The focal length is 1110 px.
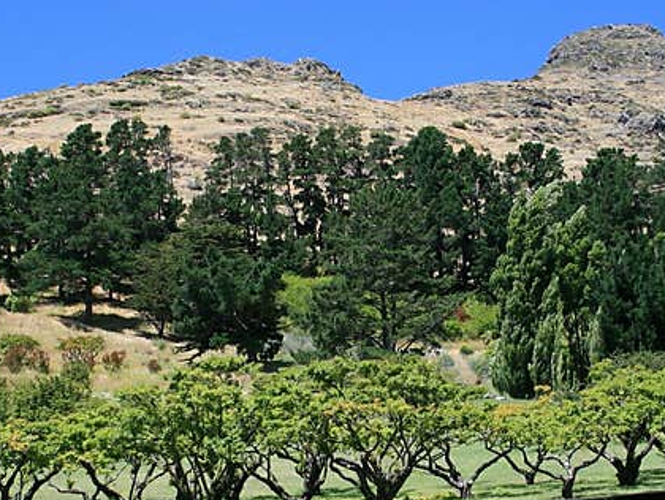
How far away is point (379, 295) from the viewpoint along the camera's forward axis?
6395cm

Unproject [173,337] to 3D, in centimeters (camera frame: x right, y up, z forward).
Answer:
(-978, -542, 6764)

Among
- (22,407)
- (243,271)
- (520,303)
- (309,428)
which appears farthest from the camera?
(243,271)

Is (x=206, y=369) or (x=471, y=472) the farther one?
(x=471, y=472)

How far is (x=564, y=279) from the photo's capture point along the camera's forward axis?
2040 inches

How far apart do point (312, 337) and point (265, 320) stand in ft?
14.7

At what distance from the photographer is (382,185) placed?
78.9 metres

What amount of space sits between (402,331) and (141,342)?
17658 mm

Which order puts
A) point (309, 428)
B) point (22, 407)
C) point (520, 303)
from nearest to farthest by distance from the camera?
point (309, 428)
point (22, 407)
point (520, 303)

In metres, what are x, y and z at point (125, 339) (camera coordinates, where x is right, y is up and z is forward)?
(-13.03, -5.65, 69.35)

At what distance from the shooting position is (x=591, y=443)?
86.6ft

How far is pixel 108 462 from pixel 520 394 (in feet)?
97.9

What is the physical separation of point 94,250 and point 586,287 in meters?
37.5

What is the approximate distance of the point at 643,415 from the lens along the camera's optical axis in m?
26.2

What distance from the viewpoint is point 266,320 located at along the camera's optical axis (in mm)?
66398

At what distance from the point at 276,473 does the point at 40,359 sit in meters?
28.7

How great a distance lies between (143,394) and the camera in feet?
81.8

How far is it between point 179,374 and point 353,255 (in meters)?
39.0

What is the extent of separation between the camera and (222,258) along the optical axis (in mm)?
69281

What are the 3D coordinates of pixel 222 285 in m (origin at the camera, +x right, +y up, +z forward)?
(-6.50, -2.13, 65.22)

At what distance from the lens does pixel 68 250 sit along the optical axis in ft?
252

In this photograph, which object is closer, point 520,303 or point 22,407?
point 22,407

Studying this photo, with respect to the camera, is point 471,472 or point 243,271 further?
point 243,271
